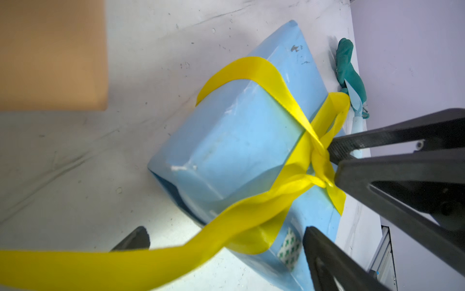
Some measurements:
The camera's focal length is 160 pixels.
Where is the yellow ribbon left-right relative to the gripper fingers, and how far?
1) left 3.0 centimetres
2) right 3.0 centimetres
1
